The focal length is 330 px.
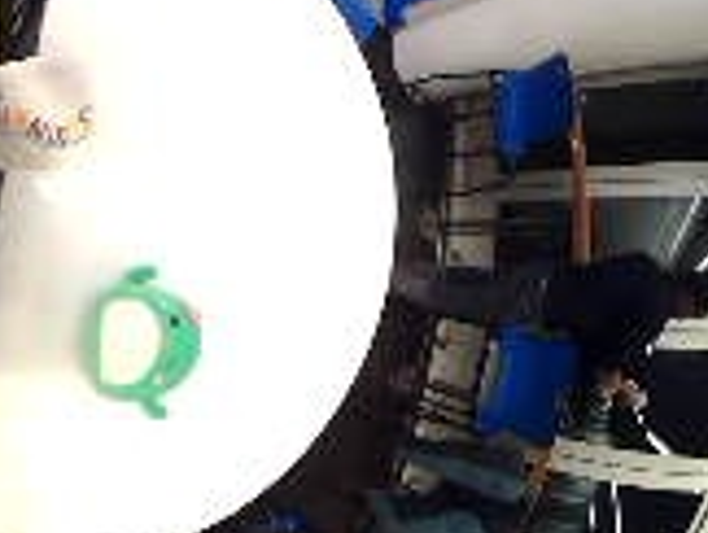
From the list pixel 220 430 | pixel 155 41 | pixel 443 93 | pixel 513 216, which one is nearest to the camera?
pixel 155 41

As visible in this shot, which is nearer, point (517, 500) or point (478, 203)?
point (517, 500)

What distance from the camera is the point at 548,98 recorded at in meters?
1.356

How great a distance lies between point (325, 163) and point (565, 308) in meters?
1.358

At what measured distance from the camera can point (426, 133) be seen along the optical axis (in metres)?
2.384

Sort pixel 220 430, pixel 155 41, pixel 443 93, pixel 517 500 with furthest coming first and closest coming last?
pixel 443 93 → pixel 517 500 → pixel 220 430 → pixel 155 41

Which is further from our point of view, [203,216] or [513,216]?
[513,216]

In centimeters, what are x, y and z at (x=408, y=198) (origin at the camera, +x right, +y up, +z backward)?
(37.9, 45.1, -221.8)

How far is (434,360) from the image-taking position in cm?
252.5

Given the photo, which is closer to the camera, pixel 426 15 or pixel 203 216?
pixel 203 216

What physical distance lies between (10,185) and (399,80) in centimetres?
227.6

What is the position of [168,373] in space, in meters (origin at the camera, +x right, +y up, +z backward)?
(-0.177, -0.110, -0.281)

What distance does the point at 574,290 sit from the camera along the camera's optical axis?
1368mm

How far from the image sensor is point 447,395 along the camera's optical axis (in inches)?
90.50

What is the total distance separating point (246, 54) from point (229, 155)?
0.163 meters

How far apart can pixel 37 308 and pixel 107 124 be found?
22.1cm

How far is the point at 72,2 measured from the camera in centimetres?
20.8

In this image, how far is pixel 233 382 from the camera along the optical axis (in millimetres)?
439

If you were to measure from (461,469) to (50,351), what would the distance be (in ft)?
4.975

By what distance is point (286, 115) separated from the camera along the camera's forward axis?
1.551 feet

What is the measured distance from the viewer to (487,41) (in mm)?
1633

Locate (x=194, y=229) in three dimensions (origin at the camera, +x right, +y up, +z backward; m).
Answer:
(-0.198, 0.045, -0.376)

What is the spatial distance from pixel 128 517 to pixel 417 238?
7.264 feet
